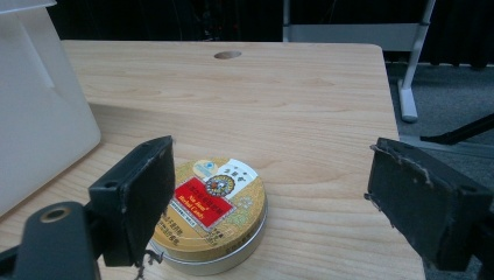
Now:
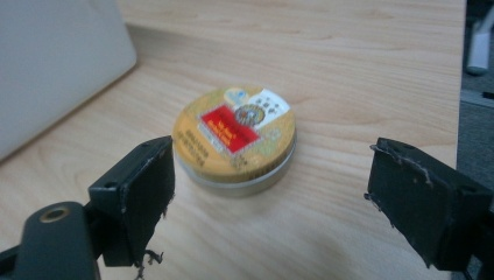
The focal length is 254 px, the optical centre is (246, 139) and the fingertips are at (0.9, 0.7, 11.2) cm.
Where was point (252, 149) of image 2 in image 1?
[226, 220]
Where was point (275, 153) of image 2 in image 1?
[249, 221]
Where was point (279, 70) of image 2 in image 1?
[242, 138]
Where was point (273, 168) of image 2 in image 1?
[249, 237]
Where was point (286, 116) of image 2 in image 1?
[254, 182]
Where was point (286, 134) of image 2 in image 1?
[257, 201]
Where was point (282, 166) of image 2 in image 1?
[257, 233]
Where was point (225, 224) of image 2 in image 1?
out of view
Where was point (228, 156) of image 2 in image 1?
[203, 231]
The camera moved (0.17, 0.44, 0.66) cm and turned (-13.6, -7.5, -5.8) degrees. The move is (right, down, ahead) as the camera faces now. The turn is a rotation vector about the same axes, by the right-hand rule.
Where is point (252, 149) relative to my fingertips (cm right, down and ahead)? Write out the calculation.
Same point in image 1: (226, 220)
Lens distortion: small
Without the rotation = (226, 220) rotated by (13.6, 7.5, 5.8) degrees = (255, 156)
Parallax in y = 156 - 149 = 7 px, too small to triangulate
Estimated depth ≈ 13.0 cm
Right of the camera = (x - centre x) * depth / focal length = (252 - 246) * 13.0 / 254 = 0.3 cm
Down from the camera = (y - centre y) * depth / focal length = (149 - 139) * 13.0 / 254 = 0.5 cm
From the fingertips = (right, down, depth) - fingertips = (0.3, 0.5, 13.0) - (0.9, 0.7, 11.2) = (-0.6, -0.2, 1.8) cm
Between the fingers? no
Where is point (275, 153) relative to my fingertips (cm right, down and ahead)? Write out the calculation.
Same point in image 1: (249, 221)
Lens distortion: small
Without the rotation = (249, 221) rotated by (13.6, 7.5, 5.8) degrees = (277, 160)
Parallax in y = 160 - 153 = 7 px, too small to triangulate
Estimated depth ≈ 12.8 cm
Right of the camera = (x - centre x) * depth / focal length = (275 - 246) * 12.8 / 254 = 1.5 cm
Down from the camera = (y - centre y) * depth / focal length = (153 - 139) * 12.8 / 254 = 0.7 cm
From the fingertips = (right, down, depth) - fingertips = (1.5, 0.7, 12.8) - (0.9, 0.7, 11.2) = (0.6, 0.0, 1.6) cm
Between the fingers? maybe
